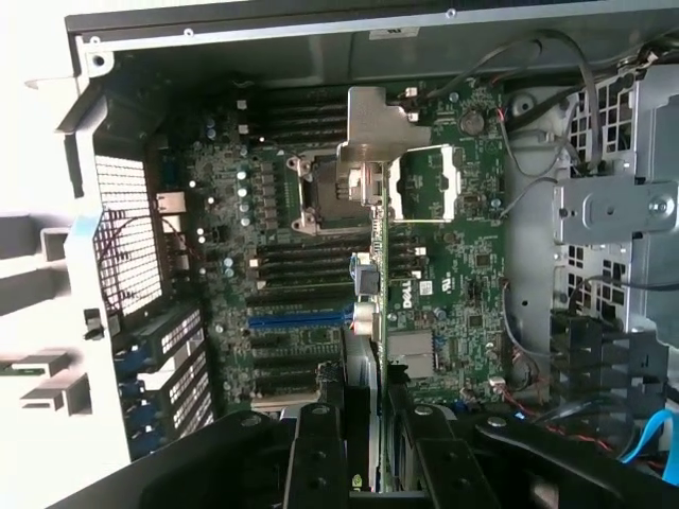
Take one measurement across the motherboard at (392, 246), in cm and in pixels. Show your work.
Real size ≈ 28.3 cm
Opposite edges: (196, 248), (503, 245)
Size in pixels = √((503 - 196)² + (248 - 245)²) = 307 px
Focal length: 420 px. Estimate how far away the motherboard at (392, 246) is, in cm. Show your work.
Depth = focal length · real size / size in pixels = 420 · 28.3 / 307 = 38.7 cm
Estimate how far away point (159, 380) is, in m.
0.30
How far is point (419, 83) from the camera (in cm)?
36.0
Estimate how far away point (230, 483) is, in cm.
9.1
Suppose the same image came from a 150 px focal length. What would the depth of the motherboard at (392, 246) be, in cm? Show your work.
Depth = focal length · real size / size in pixels = 150 · 28.3 / 307 = 13.8 cm
